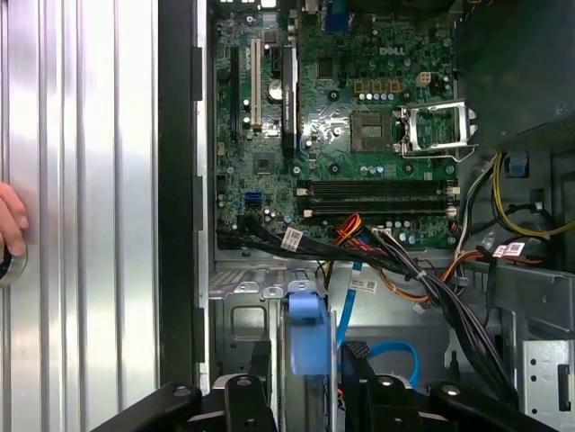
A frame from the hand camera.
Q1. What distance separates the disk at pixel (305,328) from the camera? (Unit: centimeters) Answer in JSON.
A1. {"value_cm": 20.9}

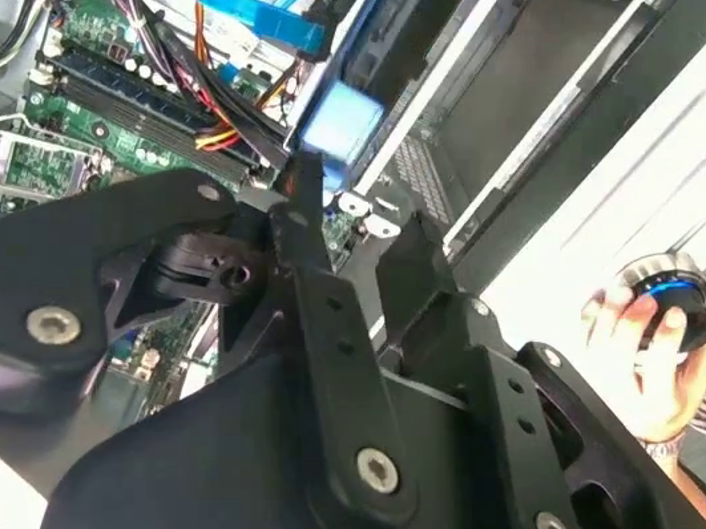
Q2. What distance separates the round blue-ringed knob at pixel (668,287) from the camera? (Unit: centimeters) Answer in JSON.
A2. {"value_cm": 41.4}

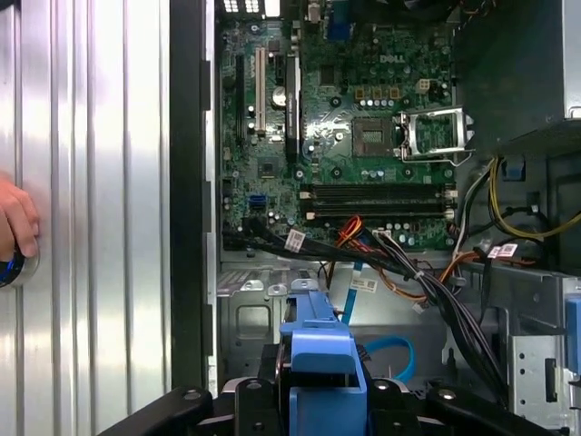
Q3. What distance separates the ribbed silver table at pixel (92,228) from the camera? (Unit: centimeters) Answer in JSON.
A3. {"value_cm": 39.6}

